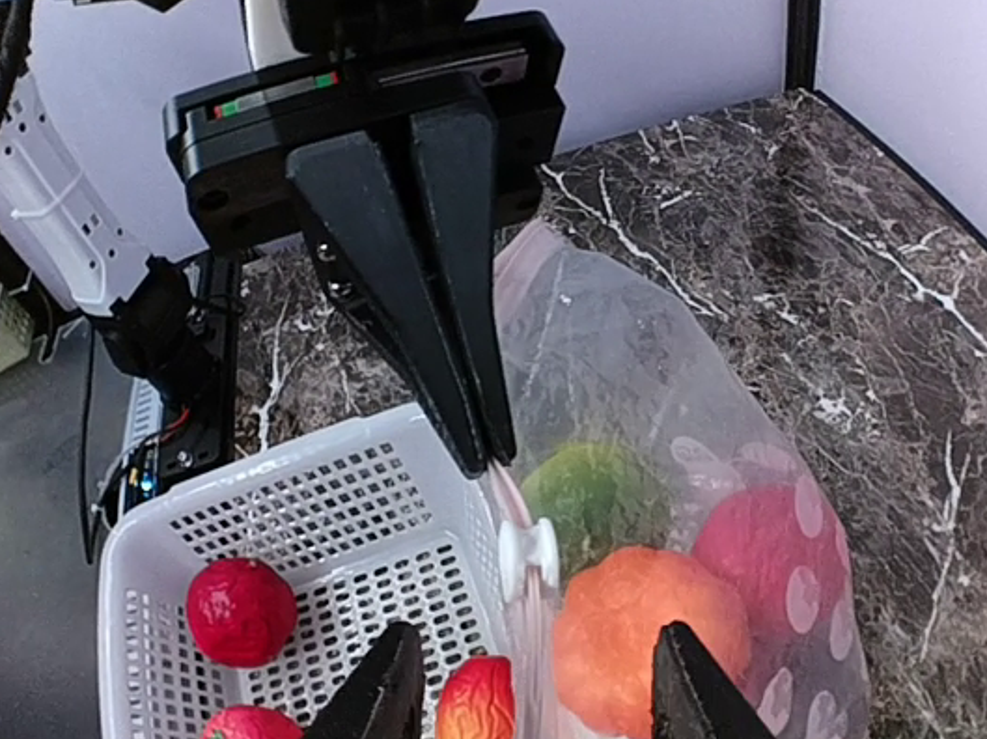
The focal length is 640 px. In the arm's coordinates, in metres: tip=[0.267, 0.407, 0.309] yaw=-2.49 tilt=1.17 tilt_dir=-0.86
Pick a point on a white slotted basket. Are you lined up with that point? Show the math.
White slotted basket: at (361, 508)
Going straight down, the gripper lands at: (597, 728)
Gap right in the image ≈ -0.150 m
Gap up in the image ≈ 0.146 m
Image right, in the arm's axes = (cos(yaw), sin(yaw)) = (cos(-2.49), sin(-2.49)) = (-0.795, -0.606)
Image up, in the arm's axes = (-sin(yaw), cos(yaw)) = (0.606, -0.795)
Move = gap right × image right + gap up × image up = -0.150 × (-0.795, -0.606) + 0.146 × (0.606, -0.795) = (0.208, -0.025) m
Target = tip + move = (0.267, 0.407) + (0.208, -0.025) = (0.475, 0.382) m
Distance to move = √(0.208² + (-0.025)²) = 0.209 m
Lined up (within 0.02 m)? 0.209 ≥ 0.02, so no
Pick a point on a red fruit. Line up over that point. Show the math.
Red fruit: at (241, 607)
Going straight down, the gripper lands at: (597, 728)
Gap right in the image ≈ -0.213 m
Gap up in the image ≈ 0.069 m
Image right, in the arm's axes = (cos(yaw), sin(yaw)) = (cos(-2.49), sin(-2.49)) = (-0.795, -0.606)
Image up, in the arm's axes = (-sin(yaw), cos(yaw)) = (0.606, -0.795)
Move = gap right × image right + gap up × image up = -0.213 × (-0.795, -0.606) + 0.069 × (0.606, -0.795) = (0.211, 0.074) m
Target = tip + move = (0.267, 0.407) + (0.211, 0.074) = (0.478, 0.481) m
Distance to move = √(0.211² + 0.074²) = 0.224 m
Lined up before the move (within 0.02 m)? 0.224 ≥ 0.02, so no
